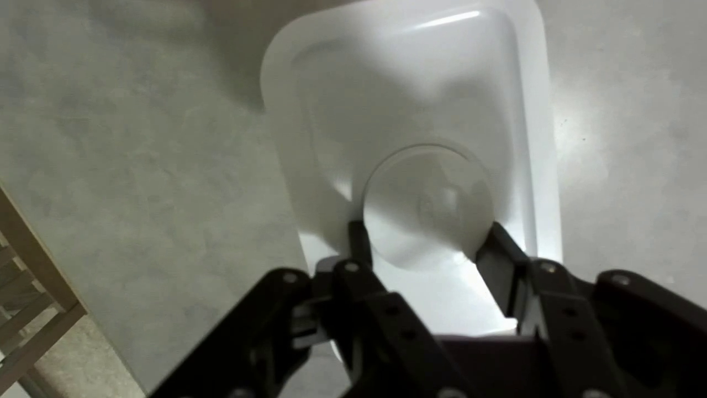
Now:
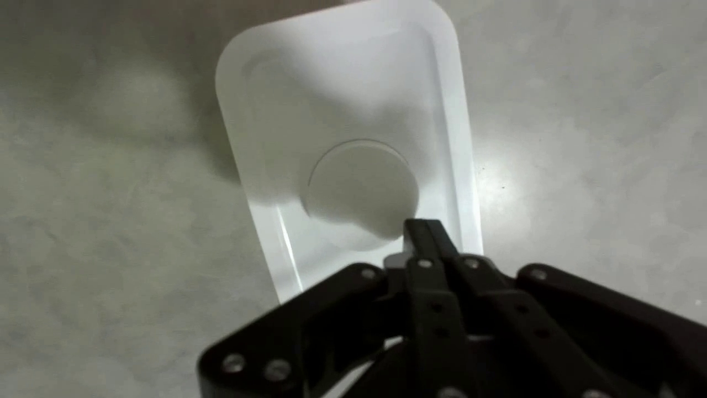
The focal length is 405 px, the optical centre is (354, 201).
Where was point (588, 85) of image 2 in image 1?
[690, 35]
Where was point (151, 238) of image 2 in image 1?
[252, 177]
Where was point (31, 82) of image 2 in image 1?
[154, 37]
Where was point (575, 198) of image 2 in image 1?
[659, 151]
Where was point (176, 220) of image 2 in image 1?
[274, 162]
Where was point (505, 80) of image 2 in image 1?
[598, 31]
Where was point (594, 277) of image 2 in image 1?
[668, 230]
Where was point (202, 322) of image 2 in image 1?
[294, 251]
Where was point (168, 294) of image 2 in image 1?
[265, 226]
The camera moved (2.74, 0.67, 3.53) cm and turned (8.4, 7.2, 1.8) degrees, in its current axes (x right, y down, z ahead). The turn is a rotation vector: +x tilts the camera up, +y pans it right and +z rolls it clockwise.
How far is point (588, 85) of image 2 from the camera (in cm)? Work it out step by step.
In image 1: (690, 35)
Lens distortion: small
Corrected for the turn = (690, 35) rotated by (-8.4, -7.2, -1.8) degrees = (596, 103)
Shift in y = 103 - 85 = 18 px
Pixels from centre = 103 - 201 = -98 px
Depth = (focal length * move down - pixels from centre * move ahead) / shift = (405 * 0.67 - (-98) * 3.53) / 18 = (271.35 - (-345.94)) / 18 = 617.29 / 18 = 34.3 cm
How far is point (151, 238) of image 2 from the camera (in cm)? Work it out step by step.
In image 1: (252, 177)
Lens distortion: small
Corrected for the turn = (252, 177) rotated by (-8.4, -7.2, -1.8) degrees = (196, 241)
Shift in x = 196 - 151 = 45 px
Pixels from centre = 196 - 354 = -158 px
Depth = (focal length * move right - pixels from centre * move ahead) / shift = (405 * 2.74 - (-158) * 3.53) / 45 = (1109.7 - (-557.74)) / 45 = 1667.44 / 45 = 37.1 cm
